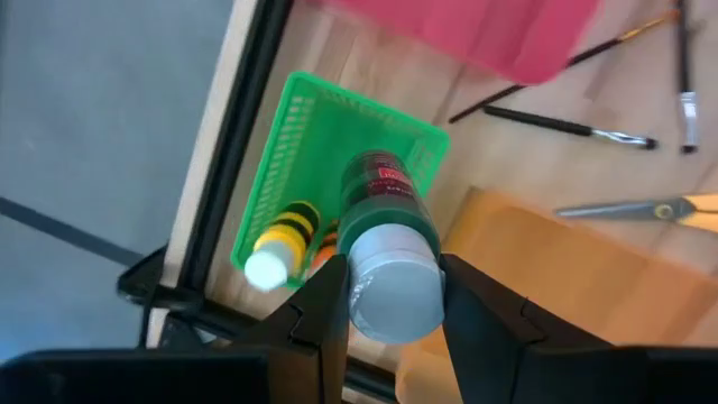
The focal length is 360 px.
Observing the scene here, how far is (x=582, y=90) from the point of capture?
27.3cm

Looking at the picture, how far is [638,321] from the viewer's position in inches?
12.82

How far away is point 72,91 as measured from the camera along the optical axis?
3.829 feet

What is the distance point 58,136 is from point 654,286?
1.598 metres

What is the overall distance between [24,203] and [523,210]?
5.541ft

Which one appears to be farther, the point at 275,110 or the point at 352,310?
the point at 275,110

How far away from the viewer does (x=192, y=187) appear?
12.49 inches

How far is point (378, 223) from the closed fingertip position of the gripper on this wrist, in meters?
0.015

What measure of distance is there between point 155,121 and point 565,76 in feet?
4.057

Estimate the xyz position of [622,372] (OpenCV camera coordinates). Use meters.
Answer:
(0.029, 0.018, 0.040)

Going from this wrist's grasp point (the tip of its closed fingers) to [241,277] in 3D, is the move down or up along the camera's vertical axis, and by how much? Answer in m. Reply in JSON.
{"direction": "down", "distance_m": 0.049}

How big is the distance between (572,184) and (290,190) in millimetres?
234

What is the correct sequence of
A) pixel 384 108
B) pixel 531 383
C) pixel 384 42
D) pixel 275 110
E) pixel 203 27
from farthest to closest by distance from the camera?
1. pixel 203 27
2. pixel 275 110
3. pixel 384 42
4. pixel 384 108
5. pixel 531 383

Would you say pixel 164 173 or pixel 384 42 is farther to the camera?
pixel 164 173

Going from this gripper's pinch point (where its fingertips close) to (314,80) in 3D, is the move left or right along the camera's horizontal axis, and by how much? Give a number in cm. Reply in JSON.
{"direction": "left", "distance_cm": 4.0}

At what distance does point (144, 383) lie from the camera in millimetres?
35

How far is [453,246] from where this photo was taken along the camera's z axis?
1.008 feet

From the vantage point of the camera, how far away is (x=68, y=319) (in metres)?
1.440

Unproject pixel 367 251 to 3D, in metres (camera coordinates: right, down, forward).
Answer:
(0.001, 0.012, 0.097)

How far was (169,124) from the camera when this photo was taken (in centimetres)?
117.1

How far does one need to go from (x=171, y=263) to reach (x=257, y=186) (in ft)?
0.498

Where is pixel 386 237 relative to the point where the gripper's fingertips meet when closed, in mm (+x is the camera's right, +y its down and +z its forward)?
(-3, -10, -10)

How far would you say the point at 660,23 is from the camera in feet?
0.840

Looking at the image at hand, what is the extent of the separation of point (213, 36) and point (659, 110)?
1141 mm

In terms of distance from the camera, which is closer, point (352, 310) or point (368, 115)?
point (352, 310)

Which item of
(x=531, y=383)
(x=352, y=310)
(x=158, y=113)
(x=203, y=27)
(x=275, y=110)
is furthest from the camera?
(x=158, y=113)

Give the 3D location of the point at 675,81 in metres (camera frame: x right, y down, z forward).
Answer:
(0.232, -0.092, 0.266)
